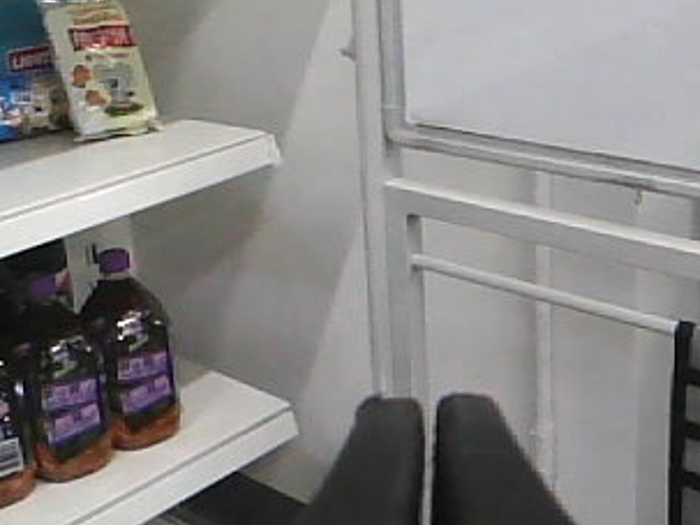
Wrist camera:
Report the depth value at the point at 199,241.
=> 63.9in
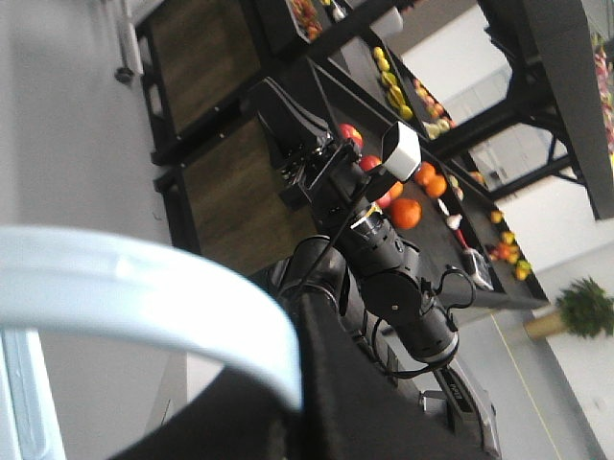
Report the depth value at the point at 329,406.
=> 2.8in
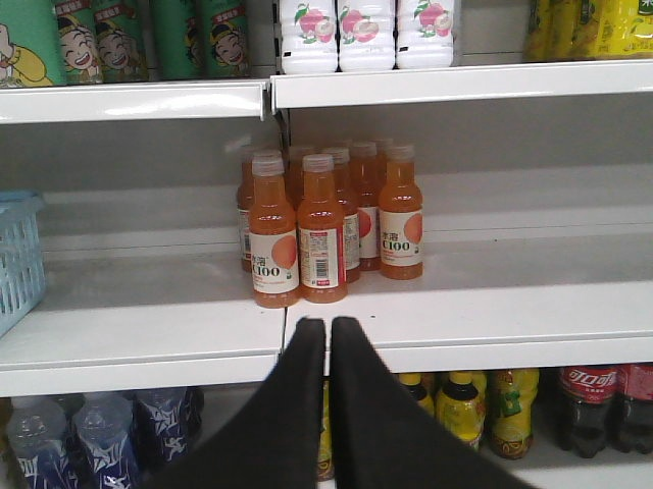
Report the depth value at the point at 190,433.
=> 32.1in
